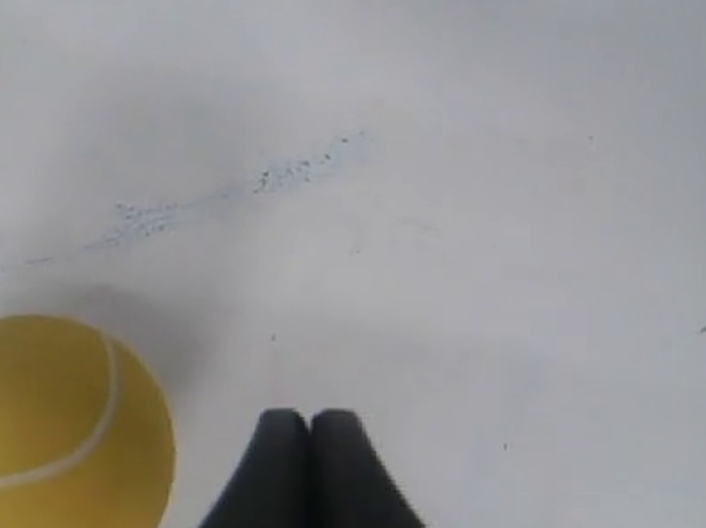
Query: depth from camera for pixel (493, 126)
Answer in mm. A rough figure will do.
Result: About 252 mm.
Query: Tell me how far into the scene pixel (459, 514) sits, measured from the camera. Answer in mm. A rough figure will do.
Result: About 209 mm.
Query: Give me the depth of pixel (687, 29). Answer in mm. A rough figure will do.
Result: Close to 277 mm.
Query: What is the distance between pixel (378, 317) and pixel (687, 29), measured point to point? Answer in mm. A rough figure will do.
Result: Just about 138 mm.
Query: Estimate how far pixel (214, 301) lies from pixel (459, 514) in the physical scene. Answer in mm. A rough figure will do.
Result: That's roughly 77 mm.
